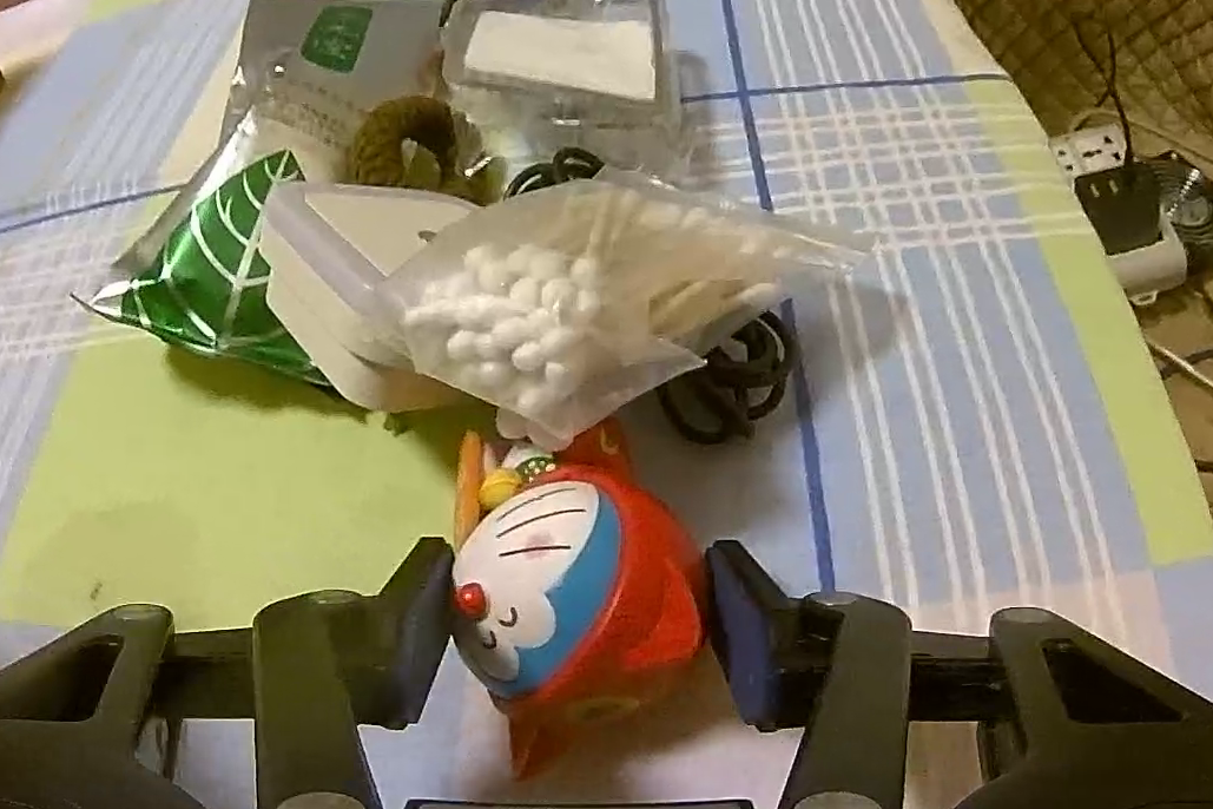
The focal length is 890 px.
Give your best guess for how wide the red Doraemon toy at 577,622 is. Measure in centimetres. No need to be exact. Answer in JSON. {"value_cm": 4}
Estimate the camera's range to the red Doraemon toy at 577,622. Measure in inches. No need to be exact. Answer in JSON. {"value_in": 5}
